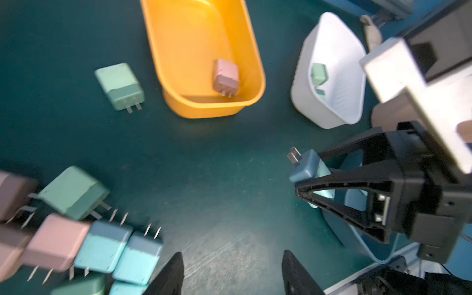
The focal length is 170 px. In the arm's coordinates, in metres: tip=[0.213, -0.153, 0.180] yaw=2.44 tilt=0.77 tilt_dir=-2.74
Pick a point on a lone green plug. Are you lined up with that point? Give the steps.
Lone green plug: pixel (119, 85)
Going straight down, the gripper lands at: (187, 215)
Offset right in the image ~ -0.101 m
Offset up in the image ~ 0.161 m
Image right, in the arm's axes = (cos(yaw), sin(yaw)) = (cos(2.44), sin(2.44)) = (-0.764, 0.645)
Image up, in the arm's axes = (-sin(yaw), cos(yaw)) = (-0.645, -0.764)
Move = offset right * image right + offset up * image up = -0.101 * (-0.764, 0.645) + 0.161 * (-0.645, -0.764) = (-0.027, -0.188) m
Goal = tip + move = (0.213, -0.153) + (-0.027, -0.188) = (0.186, -0.341) m
Length of the move = sqrt((-0.027)**2 + (-0.188)**2) = 0.190 m
Lined up (within 0.02 m)? 0.190 >= 0.02, so no
